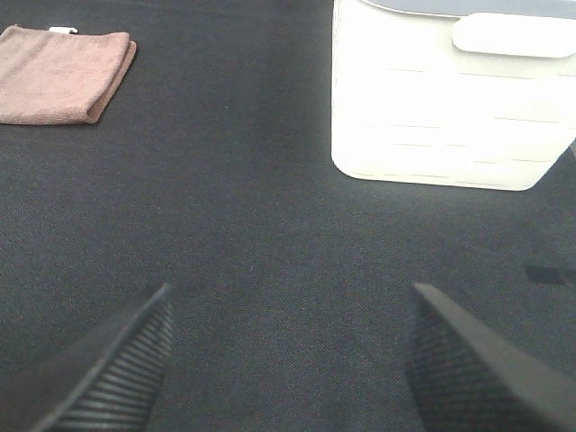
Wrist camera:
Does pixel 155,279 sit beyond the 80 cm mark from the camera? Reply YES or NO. NO
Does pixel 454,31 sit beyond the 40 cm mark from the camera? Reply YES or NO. NO
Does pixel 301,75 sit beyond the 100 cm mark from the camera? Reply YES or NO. NO
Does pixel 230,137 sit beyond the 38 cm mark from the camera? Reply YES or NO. YES
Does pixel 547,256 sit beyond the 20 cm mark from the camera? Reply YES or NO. YES
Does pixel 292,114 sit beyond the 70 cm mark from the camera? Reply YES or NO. NO
